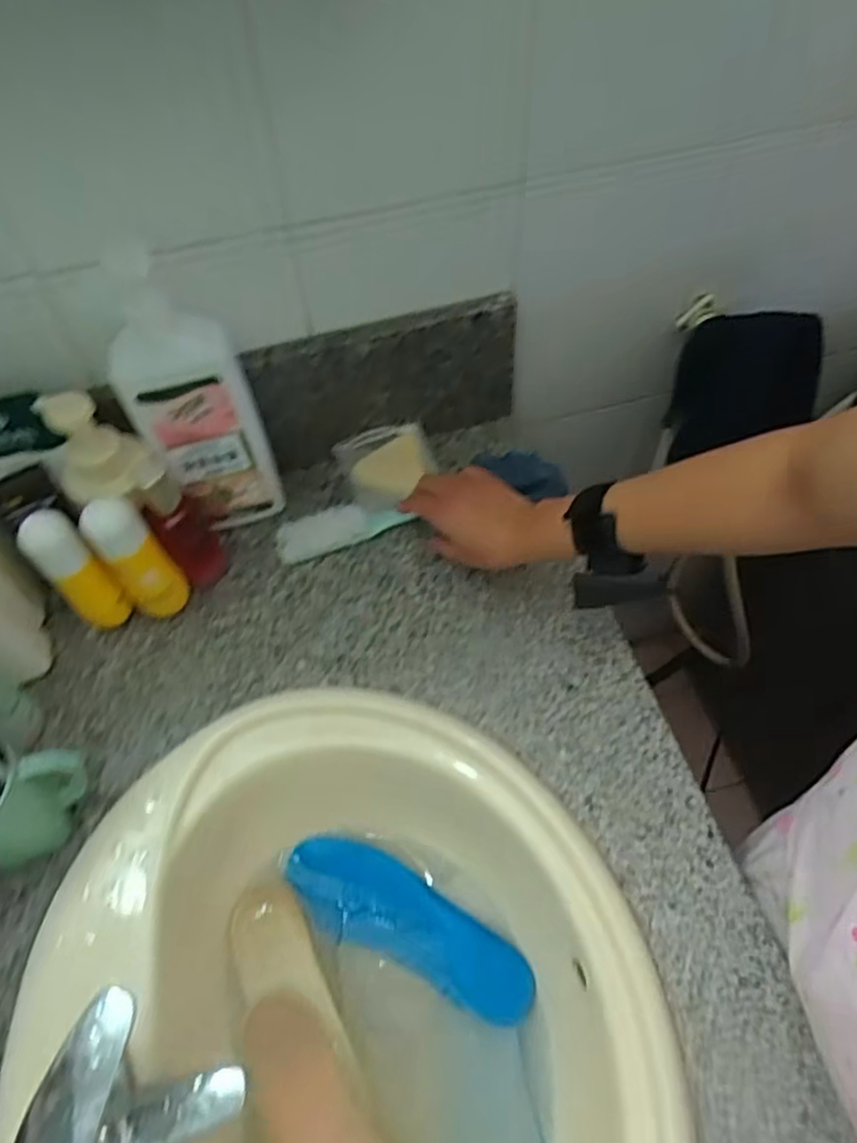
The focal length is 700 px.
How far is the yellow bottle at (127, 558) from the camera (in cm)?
62.9
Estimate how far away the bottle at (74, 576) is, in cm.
62.8
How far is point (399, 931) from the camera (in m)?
0.603
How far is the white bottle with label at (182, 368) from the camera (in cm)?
63.4
